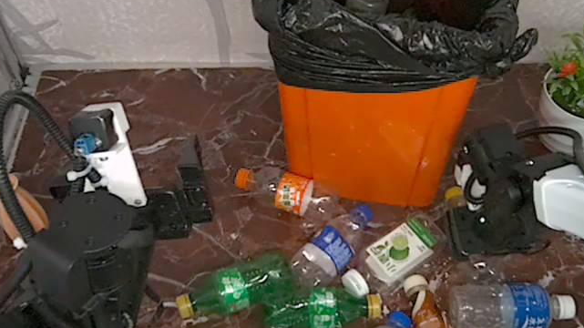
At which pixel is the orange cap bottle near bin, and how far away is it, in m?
(297, 195), 0.992 m
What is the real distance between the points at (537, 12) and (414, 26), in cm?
54.3
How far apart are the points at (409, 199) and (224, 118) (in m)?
0.35
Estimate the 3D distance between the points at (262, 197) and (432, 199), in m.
0.26
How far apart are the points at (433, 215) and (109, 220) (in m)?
0.65
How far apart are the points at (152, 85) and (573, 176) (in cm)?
78.0
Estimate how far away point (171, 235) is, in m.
0.62
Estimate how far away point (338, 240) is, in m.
0.96
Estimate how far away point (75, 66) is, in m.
1.25
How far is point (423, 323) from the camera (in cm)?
87.6
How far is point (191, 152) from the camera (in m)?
0.63
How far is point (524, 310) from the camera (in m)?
0.88
